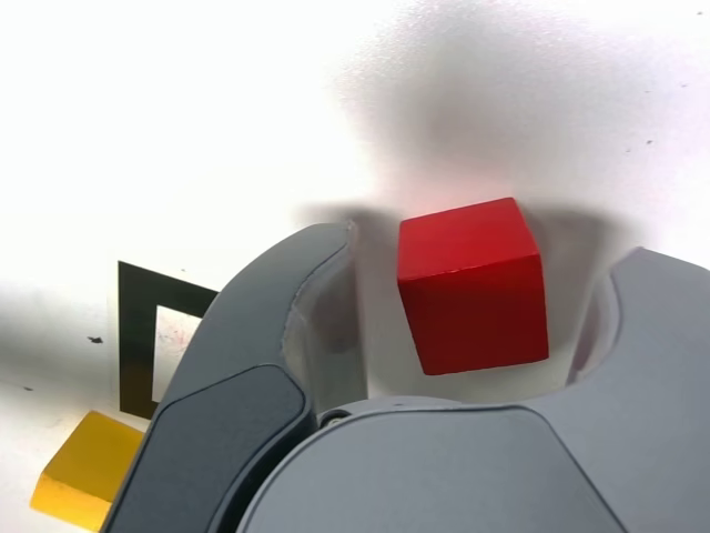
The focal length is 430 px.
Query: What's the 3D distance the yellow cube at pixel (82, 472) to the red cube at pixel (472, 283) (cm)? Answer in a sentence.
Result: The distance is about 22.3 cm.
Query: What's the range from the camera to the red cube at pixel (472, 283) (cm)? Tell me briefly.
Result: About 12.4 cm.
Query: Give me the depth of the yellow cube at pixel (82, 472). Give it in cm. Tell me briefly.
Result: 22.1 cm from the camera.
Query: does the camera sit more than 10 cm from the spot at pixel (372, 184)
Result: Yes.
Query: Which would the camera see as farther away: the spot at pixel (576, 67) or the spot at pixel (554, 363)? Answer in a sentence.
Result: The spot at pixel (554, 363) is more distant.
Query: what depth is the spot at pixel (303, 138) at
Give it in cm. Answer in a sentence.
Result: I'd estimate 14.7 cm.
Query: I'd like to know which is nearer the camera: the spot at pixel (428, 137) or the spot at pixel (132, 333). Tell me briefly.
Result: The spot at pixel (428, 137), by the look of it.
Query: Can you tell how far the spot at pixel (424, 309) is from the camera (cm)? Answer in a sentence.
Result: Its depth is about 13.0 cm.
